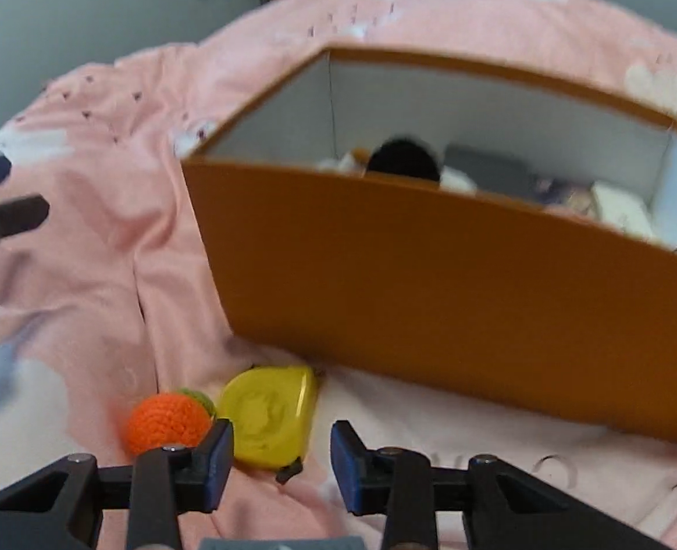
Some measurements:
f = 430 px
Prompt: Roughly how far is pixel (327, 161) from pixel (209, 420) in the actual scene?
Response: roughly 25.8cm

Prompt: How much more remote from the camera is pixel (144, 210) than pixel (341, 290)?
Response: Close to 11.8cm.

Prompt: How far off is pixel (327, 161) from whoever took this picture?
Response: Roughly 37.7cm.

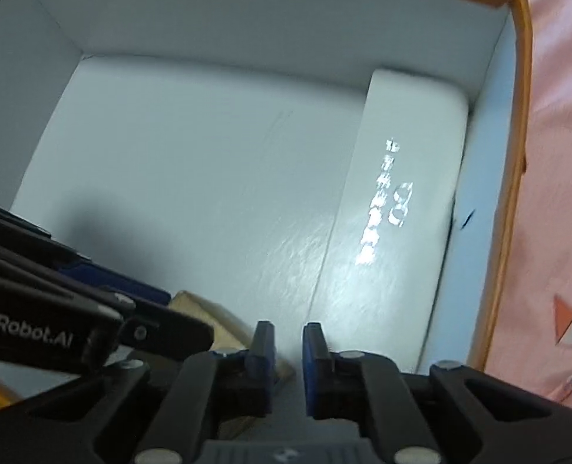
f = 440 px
Prompt: Roughly how far is pixel (273, 313) from pixel (228, 7) in the actual scene?
Response: roughly 17.3cm

Prompt: How far off is pixel (36, 49) from whoever took this picture?
Response: Roughly 26.6cm.

